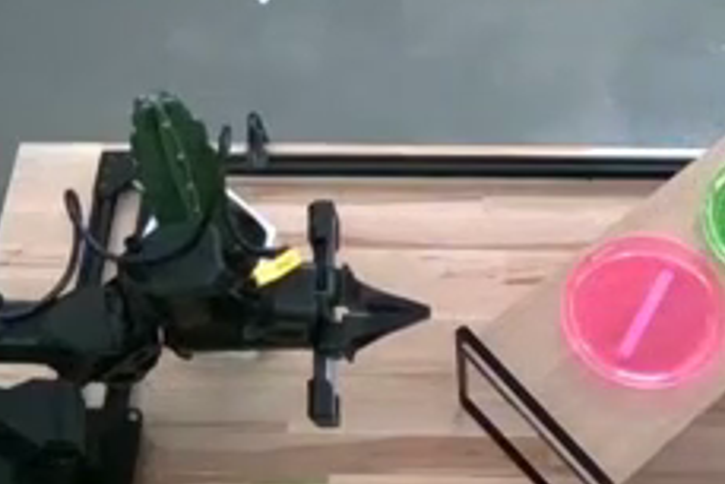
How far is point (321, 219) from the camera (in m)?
0.82
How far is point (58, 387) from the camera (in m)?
0.92
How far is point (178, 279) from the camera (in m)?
0.73
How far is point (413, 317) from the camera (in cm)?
82.8
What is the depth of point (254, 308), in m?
0.80
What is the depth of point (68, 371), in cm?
79.3
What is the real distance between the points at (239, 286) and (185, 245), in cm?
8.1
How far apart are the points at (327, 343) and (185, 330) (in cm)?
11.3
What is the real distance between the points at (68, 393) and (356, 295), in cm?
31.6
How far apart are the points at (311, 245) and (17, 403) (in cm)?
31.1
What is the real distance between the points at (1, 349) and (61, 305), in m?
0.06
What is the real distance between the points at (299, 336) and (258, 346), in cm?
4.3
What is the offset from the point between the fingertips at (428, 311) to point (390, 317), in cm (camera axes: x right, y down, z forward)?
-3.0, 0.5, -1.3
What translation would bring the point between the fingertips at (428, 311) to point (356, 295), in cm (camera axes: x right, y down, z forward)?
-5.7, -1.3, -2.0
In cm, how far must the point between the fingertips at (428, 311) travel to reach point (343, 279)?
7.6
